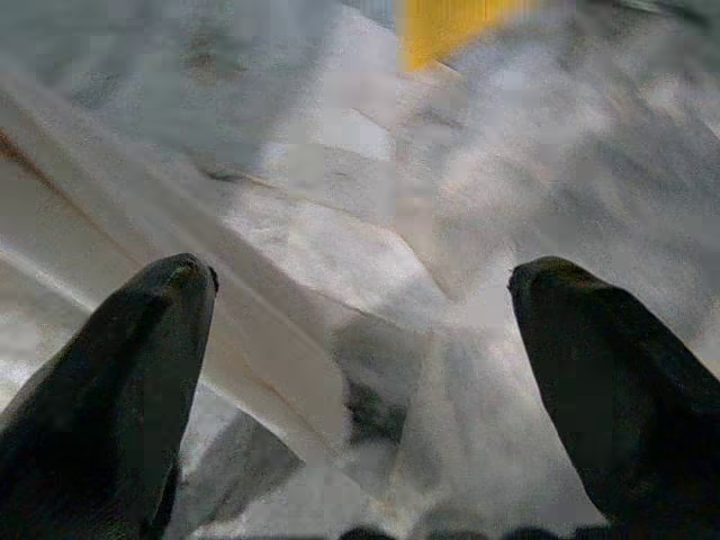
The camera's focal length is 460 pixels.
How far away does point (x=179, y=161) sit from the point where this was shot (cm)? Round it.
Looks like 88 cm.
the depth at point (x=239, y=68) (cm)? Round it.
Somewhere near 95 cm.
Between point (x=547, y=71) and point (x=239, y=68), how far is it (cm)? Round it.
They're about 63 cm apart.
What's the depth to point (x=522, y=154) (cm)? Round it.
About 84 cm.
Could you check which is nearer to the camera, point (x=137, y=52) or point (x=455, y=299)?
The closer one is point (x=455, y=299).
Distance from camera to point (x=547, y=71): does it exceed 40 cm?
yes
